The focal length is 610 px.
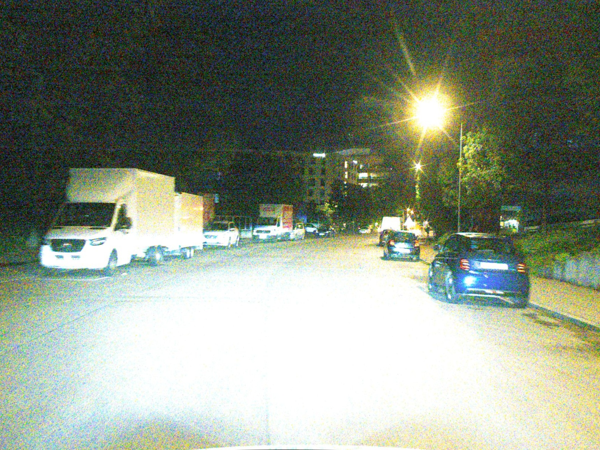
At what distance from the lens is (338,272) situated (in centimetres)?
2109

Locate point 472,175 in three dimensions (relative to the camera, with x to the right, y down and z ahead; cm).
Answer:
(1018, -278, 3600)

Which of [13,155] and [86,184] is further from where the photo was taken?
[13,155]

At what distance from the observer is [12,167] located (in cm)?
2411

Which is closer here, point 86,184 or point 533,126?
point 86,184

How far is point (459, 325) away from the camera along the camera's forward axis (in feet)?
33.9

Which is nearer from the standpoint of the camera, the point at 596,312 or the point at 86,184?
the point at 596,312

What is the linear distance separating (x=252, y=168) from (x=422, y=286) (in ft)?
145

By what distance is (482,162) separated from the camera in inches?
1401

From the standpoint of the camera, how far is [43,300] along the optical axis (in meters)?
12.1

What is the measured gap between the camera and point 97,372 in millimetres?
6275

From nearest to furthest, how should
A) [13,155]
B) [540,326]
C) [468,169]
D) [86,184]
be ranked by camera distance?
[540,326] < [86,184] < [13,155] < [468,169]

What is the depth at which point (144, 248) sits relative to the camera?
65.0 feet

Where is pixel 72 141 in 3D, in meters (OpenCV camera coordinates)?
(-8.44, -2.94, 22.23)

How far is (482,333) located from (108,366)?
5852 millimetres

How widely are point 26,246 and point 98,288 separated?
12159mm

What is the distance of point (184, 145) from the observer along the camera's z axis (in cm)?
3575

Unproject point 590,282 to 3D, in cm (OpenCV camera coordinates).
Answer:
(784, 146, 1655)

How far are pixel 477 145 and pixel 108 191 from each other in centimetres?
2447

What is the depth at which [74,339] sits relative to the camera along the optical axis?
7953 mm

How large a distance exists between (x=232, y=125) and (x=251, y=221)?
69.4ft

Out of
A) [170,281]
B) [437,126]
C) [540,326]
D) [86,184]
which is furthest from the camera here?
[437,126]

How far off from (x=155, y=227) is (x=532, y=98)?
16468mm
